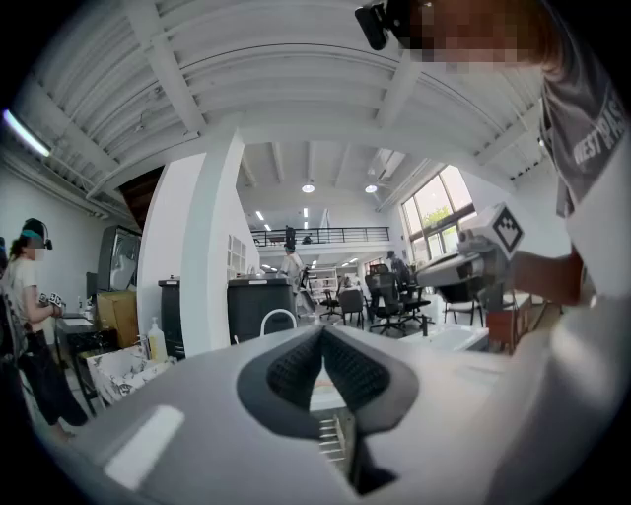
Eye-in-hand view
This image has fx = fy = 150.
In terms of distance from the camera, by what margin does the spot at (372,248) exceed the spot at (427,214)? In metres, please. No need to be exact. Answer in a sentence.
It's 1.5 m farther away.
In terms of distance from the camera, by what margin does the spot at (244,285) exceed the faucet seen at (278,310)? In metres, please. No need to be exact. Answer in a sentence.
It's 0.2 m farther away.
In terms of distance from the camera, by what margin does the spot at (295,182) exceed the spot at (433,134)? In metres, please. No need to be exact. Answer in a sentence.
It's 5.2 m farther away.
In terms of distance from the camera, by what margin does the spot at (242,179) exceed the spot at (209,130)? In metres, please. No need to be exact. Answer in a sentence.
It's 4.7 m farther away.
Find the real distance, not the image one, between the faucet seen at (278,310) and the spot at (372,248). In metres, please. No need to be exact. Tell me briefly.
~6.5 m
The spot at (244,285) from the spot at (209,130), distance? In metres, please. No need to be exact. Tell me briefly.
Just about 1.5 m.
